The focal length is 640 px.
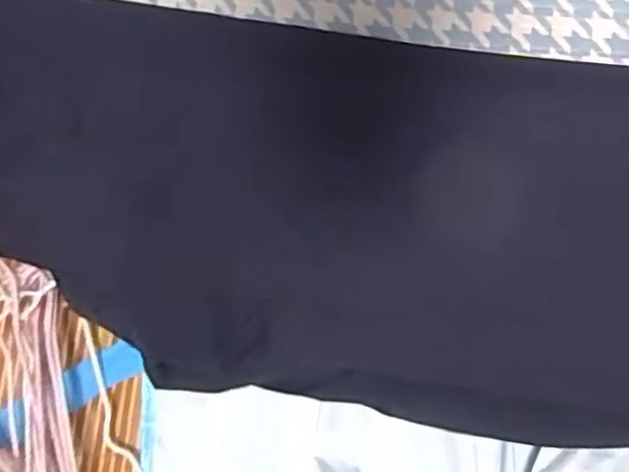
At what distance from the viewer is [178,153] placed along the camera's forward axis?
552 mm

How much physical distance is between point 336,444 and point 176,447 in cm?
12.6

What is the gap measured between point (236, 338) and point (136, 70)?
22.9cm

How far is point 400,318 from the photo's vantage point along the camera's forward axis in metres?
0.514

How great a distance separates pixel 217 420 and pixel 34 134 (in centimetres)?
26.6

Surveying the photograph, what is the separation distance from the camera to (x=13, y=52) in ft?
1.813

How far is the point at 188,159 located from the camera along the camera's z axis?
0.550m

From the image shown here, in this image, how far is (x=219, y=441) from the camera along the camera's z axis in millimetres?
539

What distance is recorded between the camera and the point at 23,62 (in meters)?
0.554

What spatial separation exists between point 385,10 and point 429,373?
318 millimetres

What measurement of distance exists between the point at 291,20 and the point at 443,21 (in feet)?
0.449

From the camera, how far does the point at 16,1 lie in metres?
0.544

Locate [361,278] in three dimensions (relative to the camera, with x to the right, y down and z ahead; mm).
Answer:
(43, 33, 523)

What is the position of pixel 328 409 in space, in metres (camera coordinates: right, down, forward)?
(0.017, 0.131, 0.510)

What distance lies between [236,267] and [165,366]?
8.7cm

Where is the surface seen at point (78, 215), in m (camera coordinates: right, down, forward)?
(-0.175, -0.019, 0.559)

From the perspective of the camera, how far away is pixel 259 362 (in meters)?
0.522

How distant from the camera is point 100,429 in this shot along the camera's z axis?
57.3 cm
